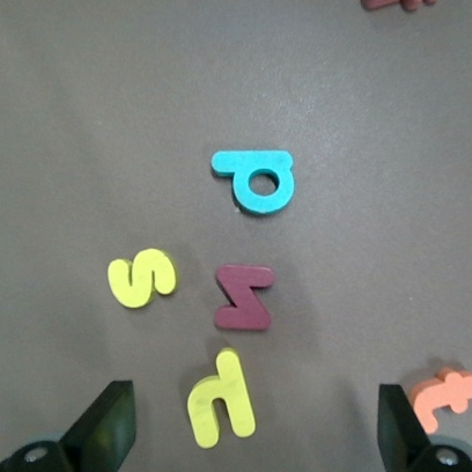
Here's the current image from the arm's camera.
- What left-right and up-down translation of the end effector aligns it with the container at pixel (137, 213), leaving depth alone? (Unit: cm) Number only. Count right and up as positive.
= No container in this image
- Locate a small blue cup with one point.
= Not found
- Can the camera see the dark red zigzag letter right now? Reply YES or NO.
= YES
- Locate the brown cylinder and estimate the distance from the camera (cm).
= Not visible
